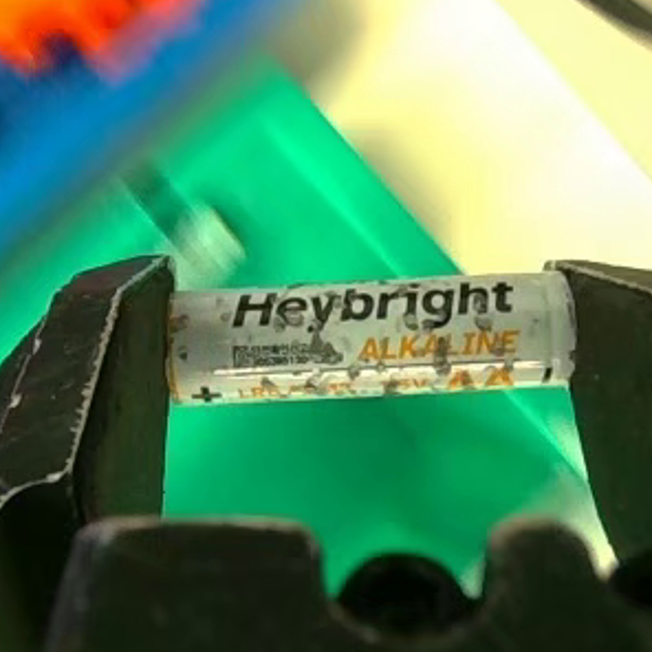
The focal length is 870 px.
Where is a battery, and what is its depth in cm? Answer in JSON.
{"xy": [465, 331], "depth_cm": 10.2}
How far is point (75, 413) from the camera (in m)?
0.07
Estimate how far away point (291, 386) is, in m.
0.10
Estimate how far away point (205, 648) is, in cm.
5.3
